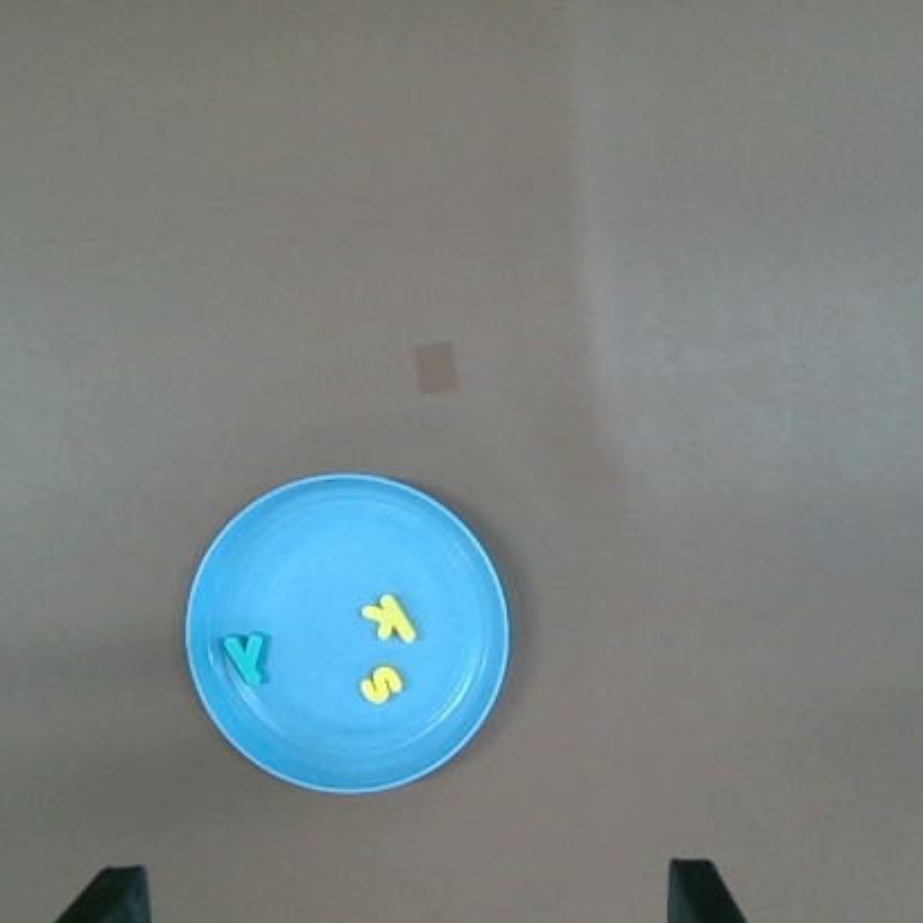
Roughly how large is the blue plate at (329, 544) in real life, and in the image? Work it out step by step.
Real size: about 19.8 cm
Edges: (186, 634), (507, 634)
Size in the image = 507 - 186 = 321 px
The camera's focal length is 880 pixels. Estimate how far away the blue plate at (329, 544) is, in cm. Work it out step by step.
Distance = focal length * real size / size in the image = 880 * 19.8 / 321 = 54.3 cm
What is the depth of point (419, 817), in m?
0.57
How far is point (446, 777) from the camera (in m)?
0.57
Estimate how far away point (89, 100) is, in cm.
53.9
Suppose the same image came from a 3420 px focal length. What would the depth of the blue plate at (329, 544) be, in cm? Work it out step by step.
Distance = focal length * real size / size in the image = 3420 * 19.8 / 321 = 211.0 cm
